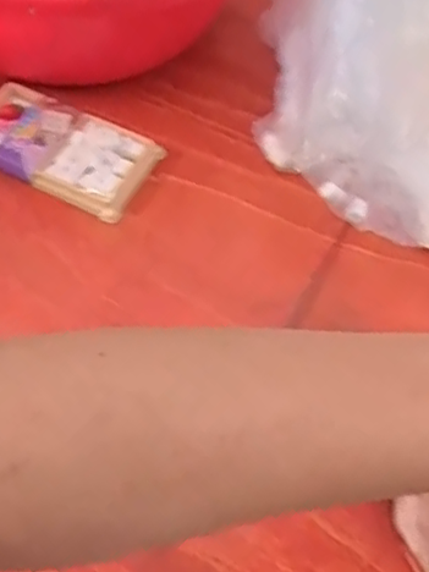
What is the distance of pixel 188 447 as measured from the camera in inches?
7.11

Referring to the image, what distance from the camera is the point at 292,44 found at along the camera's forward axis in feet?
1.610

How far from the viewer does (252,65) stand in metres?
0.585

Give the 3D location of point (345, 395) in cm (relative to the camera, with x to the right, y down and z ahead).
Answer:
(3.5, 3.0, 19.7)

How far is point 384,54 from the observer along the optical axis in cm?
45.4

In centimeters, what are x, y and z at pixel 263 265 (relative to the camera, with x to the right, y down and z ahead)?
(3.2, -1.3, 48.9)

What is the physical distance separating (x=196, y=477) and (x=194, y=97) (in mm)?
430

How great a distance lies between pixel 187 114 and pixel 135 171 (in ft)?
0.249

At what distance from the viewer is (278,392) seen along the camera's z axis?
0.625 feet

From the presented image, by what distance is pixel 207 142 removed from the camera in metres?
0.541

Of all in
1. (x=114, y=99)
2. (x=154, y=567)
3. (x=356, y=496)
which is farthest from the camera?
(x=114, y=99)

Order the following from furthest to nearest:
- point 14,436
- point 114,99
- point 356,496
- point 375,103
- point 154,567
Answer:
1. point 114,99
2. point 375,103
3. point 154,567
4. point 356,496
5. point 14,436

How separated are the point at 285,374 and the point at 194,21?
0.382 meters

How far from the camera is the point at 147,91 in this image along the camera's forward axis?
1.846ft

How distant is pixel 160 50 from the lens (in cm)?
53.4

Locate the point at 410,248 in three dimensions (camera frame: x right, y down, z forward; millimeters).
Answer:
(132, -25, 503)

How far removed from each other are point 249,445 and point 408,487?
0.058m

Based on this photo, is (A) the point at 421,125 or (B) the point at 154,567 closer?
(B) the point at 154,567

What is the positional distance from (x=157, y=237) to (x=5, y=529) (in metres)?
0.330

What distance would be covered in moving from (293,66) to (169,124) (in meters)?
0.107

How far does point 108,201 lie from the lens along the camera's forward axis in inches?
19.52

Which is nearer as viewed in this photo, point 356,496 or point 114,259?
point 356,496

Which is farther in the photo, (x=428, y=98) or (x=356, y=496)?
(x=428, y=98)
